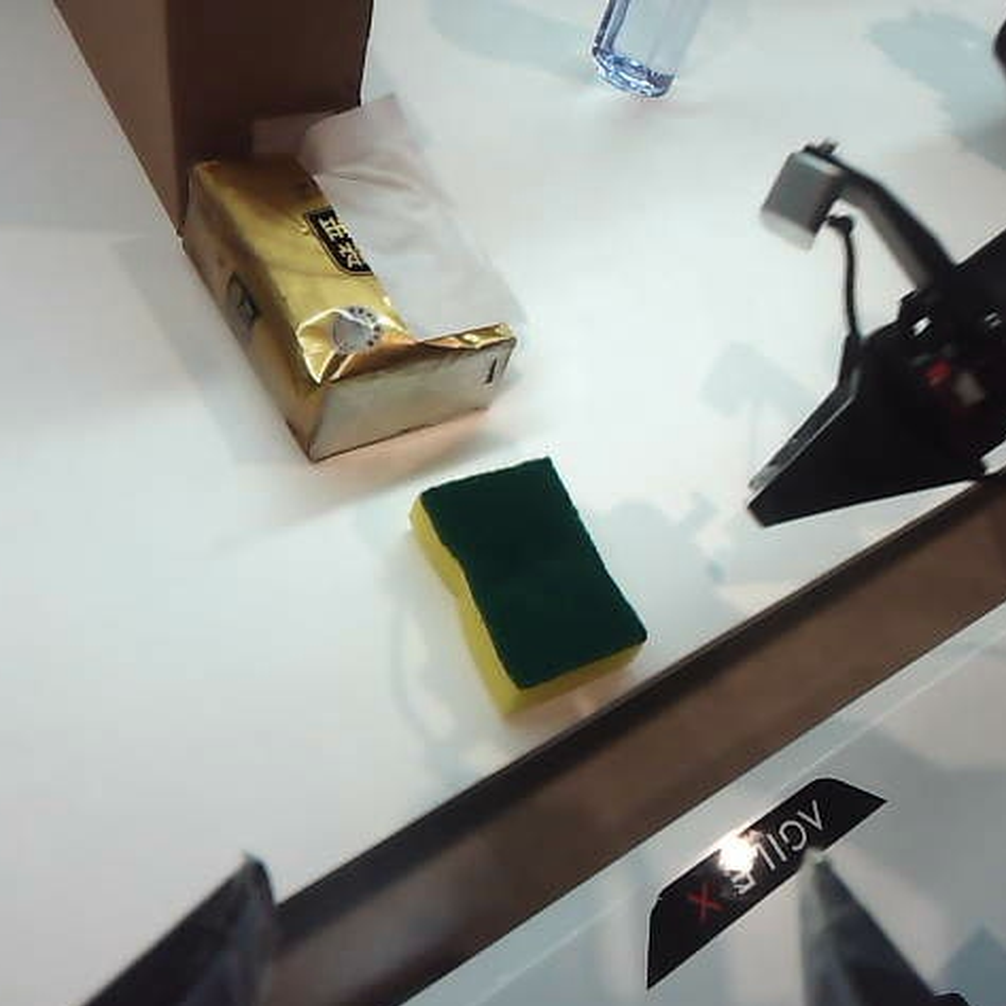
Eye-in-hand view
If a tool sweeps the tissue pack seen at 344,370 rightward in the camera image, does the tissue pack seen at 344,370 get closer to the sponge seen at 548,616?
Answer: yes
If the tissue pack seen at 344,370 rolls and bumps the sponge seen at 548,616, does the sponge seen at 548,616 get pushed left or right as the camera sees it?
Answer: right
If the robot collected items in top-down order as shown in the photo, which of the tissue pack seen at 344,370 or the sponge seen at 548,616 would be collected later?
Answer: the sponge
